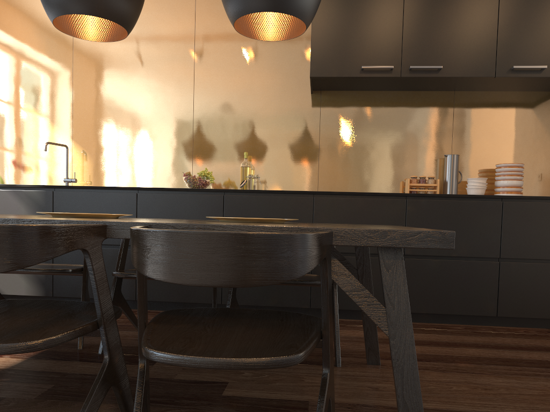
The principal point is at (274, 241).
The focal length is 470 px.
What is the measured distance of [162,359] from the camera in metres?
1.06

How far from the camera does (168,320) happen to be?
1.33 meters

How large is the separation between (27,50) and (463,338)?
4194 mm

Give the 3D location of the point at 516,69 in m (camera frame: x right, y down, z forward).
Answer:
(1.70, -1.21, 3.33)

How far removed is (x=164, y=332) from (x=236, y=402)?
689mm

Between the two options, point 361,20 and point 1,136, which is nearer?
point 361,20

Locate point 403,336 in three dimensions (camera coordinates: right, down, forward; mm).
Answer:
(341, 252, 1265)

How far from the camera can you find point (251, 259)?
0.97 metres

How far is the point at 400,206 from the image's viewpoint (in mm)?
3224

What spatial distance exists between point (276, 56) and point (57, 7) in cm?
247

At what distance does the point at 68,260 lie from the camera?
11.4 ft

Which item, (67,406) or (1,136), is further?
(1,136)

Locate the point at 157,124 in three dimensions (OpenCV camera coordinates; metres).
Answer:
(-1.01, -1.01, 4.07)

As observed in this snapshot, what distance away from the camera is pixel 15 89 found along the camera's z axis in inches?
164

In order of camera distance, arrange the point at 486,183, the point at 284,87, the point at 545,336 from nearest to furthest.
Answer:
the point at 545,336 → the point at 486,183 → the point at 284,87

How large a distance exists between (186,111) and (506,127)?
8.61 feet

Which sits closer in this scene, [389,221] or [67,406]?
[67,406]

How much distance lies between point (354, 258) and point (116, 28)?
2030 millimetres

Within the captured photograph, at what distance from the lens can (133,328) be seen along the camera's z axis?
114 inches

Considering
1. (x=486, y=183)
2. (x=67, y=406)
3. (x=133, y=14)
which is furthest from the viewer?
(x=486, y=183)

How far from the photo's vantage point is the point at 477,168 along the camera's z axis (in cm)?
384

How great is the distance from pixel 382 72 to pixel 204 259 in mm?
2890

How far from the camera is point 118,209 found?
341cm
